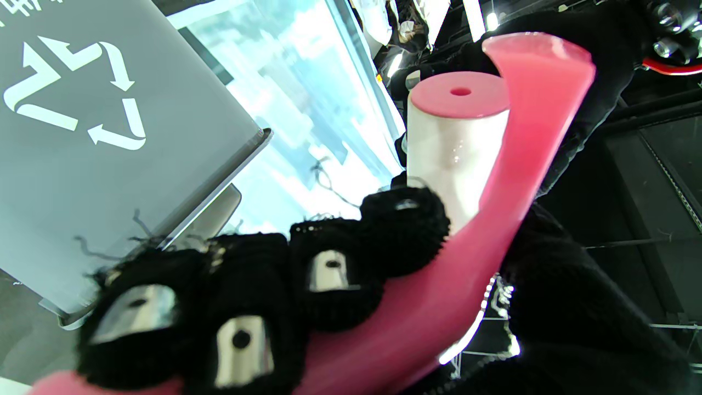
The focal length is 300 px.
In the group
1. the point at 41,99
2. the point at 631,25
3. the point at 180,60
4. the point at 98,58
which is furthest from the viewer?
the point at 180,60

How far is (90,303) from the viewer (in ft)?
0.650

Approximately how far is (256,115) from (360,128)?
0.446 meters

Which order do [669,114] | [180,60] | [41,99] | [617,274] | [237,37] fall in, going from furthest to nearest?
[669,114]
[617,274]
[237,37]
[180,60]
[41,99]

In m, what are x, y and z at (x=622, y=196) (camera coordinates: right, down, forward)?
(2.293, -0.047, 2.407)

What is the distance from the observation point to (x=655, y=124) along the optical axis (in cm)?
247.9

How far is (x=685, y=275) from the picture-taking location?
1.887 m

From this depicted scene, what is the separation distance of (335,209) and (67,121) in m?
0.615

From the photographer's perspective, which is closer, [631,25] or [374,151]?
[631,25]

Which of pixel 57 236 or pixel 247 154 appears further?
pixel 247 154

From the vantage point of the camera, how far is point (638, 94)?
2716mm

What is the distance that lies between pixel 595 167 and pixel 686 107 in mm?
745

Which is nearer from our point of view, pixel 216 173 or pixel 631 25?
pixel 631 25

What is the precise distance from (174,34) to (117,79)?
0.219ft

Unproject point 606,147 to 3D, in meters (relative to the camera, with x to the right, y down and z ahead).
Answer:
(2.426, -0.505, 2.709)

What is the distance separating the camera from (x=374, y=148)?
1.067 meters

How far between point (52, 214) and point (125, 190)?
41 millimetres

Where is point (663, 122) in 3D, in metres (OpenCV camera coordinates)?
(2.681, -0.668, 2.437)

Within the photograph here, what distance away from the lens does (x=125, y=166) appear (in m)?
0.212

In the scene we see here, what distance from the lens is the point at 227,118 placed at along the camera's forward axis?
0.270 metres

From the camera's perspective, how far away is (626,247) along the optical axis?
7.279 feet

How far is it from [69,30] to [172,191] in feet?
0.400

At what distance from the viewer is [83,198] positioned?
195 mm
